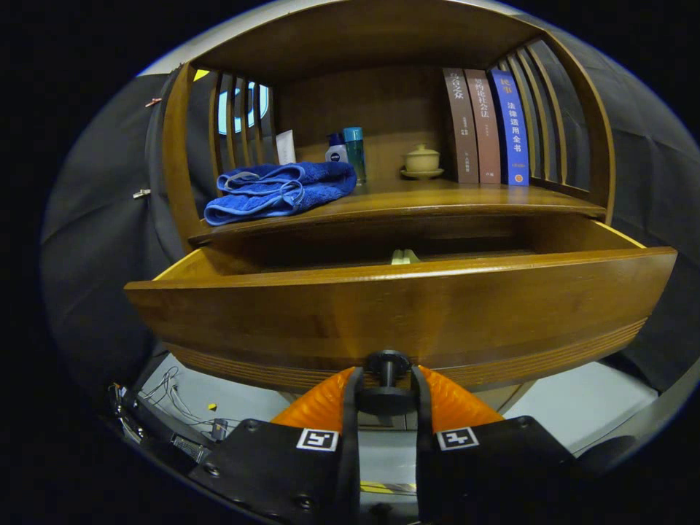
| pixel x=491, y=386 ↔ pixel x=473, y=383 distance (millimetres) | 14 |
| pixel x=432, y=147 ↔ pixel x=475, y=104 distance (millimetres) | 193 |
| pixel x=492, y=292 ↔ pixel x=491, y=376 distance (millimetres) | 68 |
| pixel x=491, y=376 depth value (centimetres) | 11.3 |
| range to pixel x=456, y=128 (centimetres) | 30.1 |
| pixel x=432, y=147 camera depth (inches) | 18.0 |
